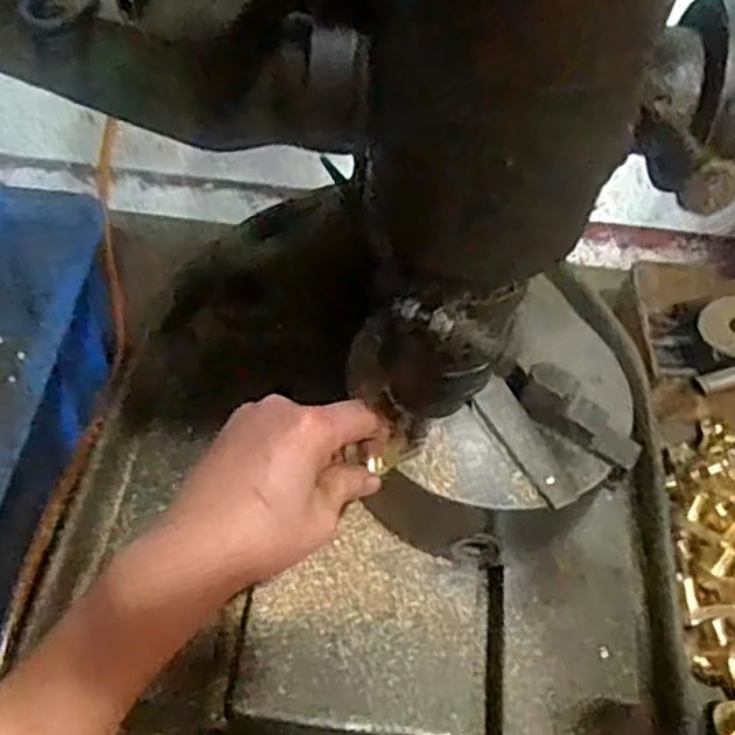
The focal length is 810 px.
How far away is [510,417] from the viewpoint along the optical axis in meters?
0.454

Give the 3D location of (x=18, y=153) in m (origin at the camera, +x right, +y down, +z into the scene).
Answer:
(-0.613, -0.375, 1.413)

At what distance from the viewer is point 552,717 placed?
42.6 cm

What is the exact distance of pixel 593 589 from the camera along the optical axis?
476 millimetres

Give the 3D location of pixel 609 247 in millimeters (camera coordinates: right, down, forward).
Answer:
(429, -211, 1464)

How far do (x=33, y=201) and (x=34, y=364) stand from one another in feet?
0.456

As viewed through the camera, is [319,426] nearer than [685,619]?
Yes

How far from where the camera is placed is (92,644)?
0.308 meters

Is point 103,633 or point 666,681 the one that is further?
point 666,681

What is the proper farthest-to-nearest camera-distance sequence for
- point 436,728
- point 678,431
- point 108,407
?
point 678,431, point 108,407, point 436,728

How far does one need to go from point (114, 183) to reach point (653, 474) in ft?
3.861

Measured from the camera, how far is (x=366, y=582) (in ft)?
1.518

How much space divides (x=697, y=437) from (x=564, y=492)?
0.258 meters

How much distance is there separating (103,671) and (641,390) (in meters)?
0.419

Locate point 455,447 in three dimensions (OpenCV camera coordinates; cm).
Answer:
(4.8, 4.3, 44.3)

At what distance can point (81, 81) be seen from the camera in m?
0.445

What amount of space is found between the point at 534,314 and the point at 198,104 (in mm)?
235

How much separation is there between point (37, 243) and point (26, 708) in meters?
0.350

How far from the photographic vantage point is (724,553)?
515 millimetres

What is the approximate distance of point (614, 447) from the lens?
0.445m

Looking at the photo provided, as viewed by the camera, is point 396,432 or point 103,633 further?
point 396,432

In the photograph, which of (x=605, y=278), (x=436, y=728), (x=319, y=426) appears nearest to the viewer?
(x=319, y=426)

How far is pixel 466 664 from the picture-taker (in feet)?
1.449
